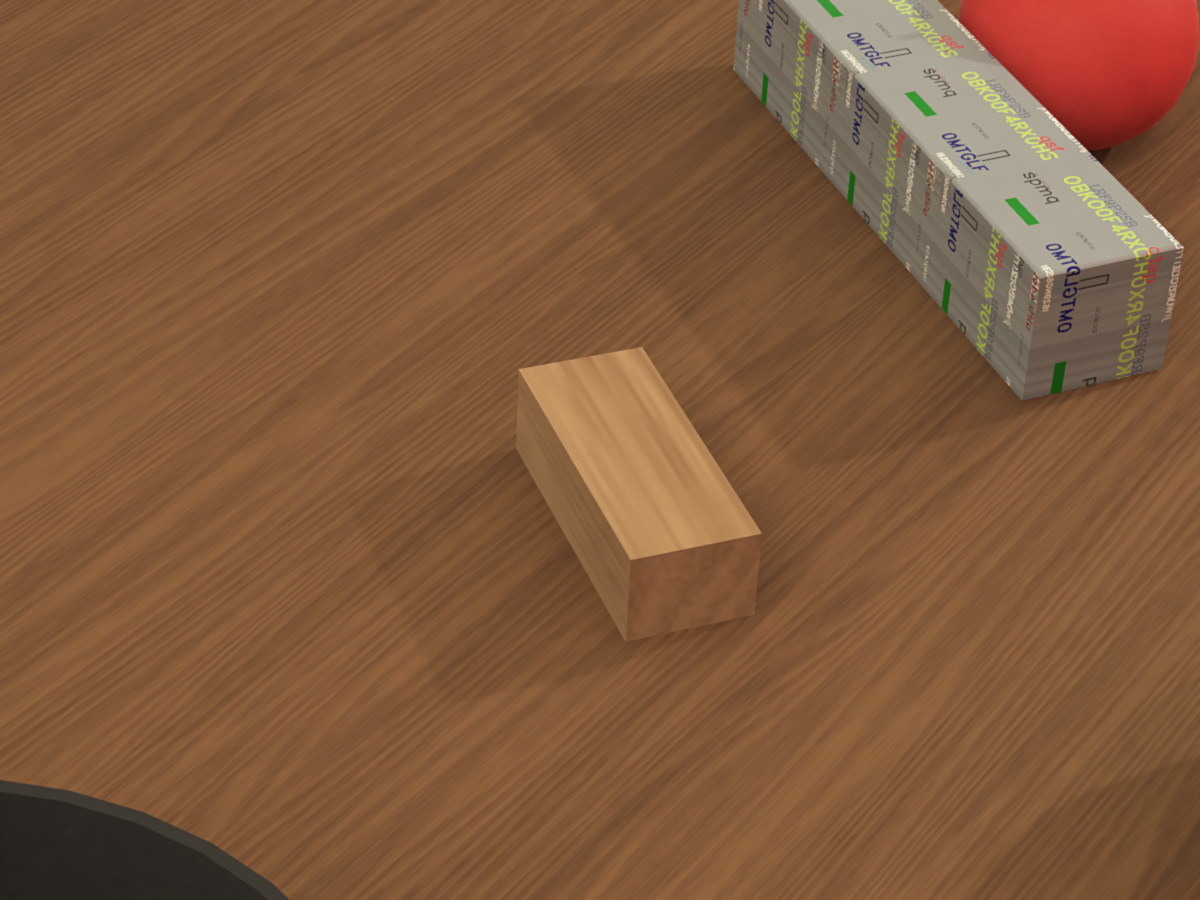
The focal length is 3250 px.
Q1. In terms of distance from the camera, does the surface at (228,834) exceed the box located at (969,186)?
A1. no

Q2. How far is the surface at (978,186) from me, looking through this camera? Round it.
A2. 86 centimeters

Q3. What is the distance between the camera and the surface at (20,795)? Round it.
A3. 58 centimeters

Q4. the surface at (359,125) or the block located at (637,494) nearer to camera
A4. the block located at (637,494)

Q5. please estimate depth for the surface at (867,179)
Round it.
A5. 91 centimeters

Q6. What distance separates the surface at (586,86) from the block located at (637,494)? Round it.
A6. 23 centimeters

Q7. If I drew a straight line from the box located at (969,186) to the surface at (867,179), how long would it be? Round it.
A7. 6 centimeters

